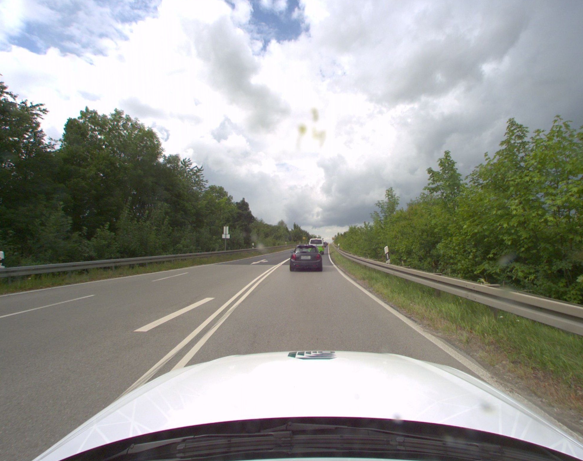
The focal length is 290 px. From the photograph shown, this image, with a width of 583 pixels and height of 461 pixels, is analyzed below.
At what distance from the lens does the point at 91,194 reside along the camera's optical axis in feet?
65.6

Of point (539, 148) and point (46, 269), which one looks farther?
point (46, 269)

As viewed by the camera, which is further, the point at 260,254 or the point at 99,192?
the point at 260,254

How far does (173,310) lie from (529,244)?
27.3ft

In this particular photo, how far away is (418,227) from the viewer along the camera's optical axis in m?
11.9

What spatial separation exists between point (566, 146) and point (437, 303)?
3.88m

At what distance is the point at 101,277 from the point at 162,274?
2492 millimetres

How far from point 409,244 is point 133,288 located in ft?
36.0

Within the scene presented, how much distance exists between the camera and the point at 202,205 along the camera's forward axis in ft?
115

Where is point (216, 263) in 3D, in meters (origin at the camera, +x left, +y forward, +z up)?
(5.35, 20.92, -2.38)

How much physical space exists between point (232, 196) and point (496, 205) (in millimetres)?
46543

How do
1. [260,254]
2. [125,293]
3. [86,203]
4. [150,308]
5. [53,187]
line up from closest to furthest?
[150,308] < [125,293] < [53,187] < [86,203] < [260,254]

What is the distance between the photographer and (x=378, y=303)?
698cm

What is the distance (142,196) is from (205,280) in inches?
633

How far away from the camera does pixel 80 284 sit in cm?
1177

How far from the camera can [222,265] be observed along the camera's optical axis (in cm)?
1930

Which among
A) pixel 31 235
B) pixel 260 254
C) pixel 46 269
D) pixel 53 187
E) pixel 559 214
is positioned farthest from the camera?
pixel 260 254

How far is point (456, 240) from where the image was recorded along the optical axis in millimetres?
8271

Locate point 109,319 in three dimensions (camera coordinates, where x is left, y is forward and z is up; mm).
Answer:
(3770, 6159, -1848)

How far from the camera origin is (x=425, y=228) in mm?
11262

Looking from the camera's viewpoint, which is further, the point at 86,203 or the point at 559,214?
the point at 86,203

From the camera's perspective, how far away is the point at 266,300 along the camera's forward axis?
25.1 ft

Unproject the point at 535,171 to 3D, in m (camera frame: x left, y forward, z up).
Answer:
(-5.35, 6.05, 1.27)
